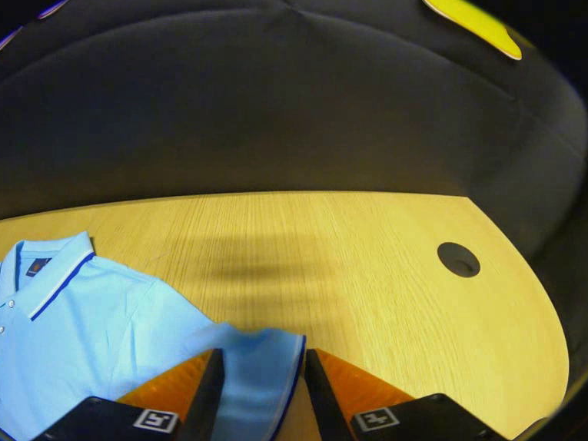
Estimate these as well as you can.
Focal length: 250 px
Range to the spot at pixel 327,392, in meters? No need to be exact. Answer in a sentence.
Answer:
The depth of the spot at pixel 327,392 is 0.09 m.
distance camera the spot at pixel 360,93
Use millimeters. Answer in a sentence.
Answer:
From where the picture was taken, the spot at pixel 360,93 is about 202 mm away.
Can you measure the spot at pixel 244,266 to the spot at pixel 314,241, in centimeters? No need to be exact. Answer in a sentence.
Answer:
The spot at pixel 244,266 and the spot at pixel 314,241 sit about 7 cm from each other.
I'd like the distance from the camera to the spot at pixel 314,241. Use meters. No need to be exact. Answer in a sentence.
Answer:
From the viewpoint of this photo, the spot at pixel 314,241 is 0.23 m away.
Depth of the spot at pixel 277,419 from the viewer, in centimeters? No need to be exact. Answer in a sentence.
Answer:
In this image, the depth of the spot at pixel 277,419 is roughly 10 cm.
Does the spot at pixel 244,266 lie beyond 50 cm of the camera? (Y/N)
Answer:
N.
